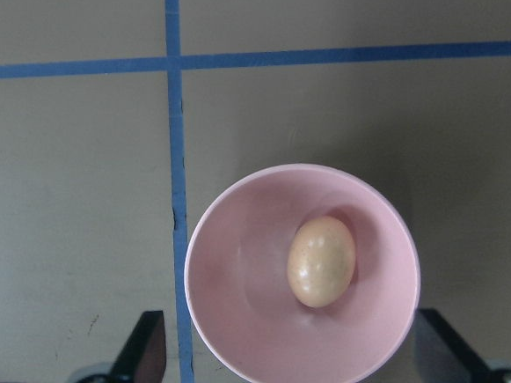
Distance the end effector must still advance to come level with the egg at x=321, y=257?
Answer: 0.092 m ahead.
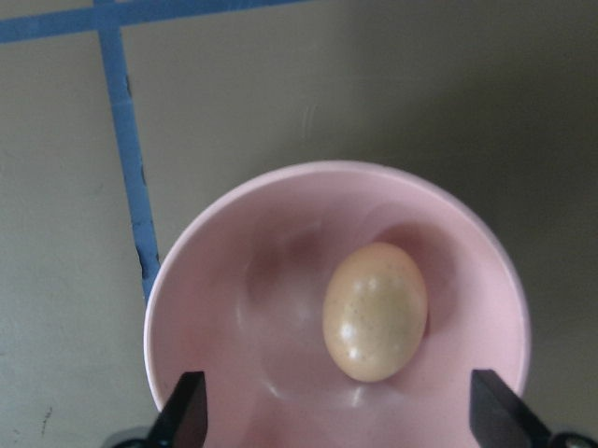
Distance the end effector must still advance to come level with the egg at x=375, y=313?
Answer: 0.011 m ahead.
